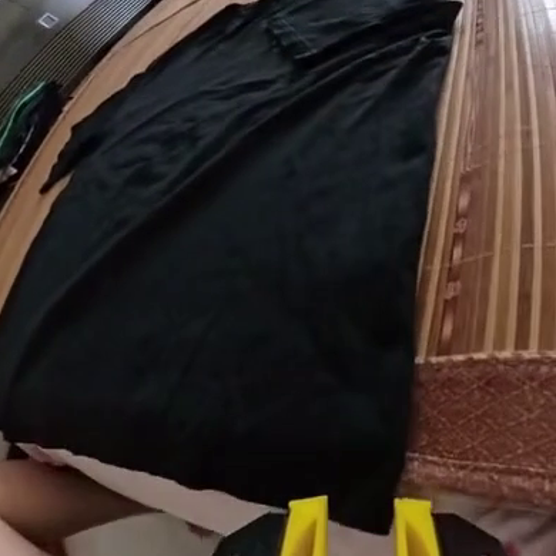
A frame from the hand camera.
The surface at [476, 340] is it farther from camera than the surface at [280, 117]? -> no
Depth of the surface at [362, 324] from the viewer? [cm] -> 23.3 cm
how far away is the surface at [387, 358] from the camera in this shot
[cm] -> 21.3 cm
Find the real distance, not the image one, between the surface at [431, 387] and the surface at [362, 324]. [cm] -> 5.8 cm
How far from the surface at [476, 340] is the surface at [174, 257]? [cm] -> 27.8 cm
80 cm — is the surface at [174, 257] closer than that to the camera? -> yes
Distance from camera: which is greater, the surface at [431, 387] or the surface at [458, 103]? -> the surface at [458, 103]
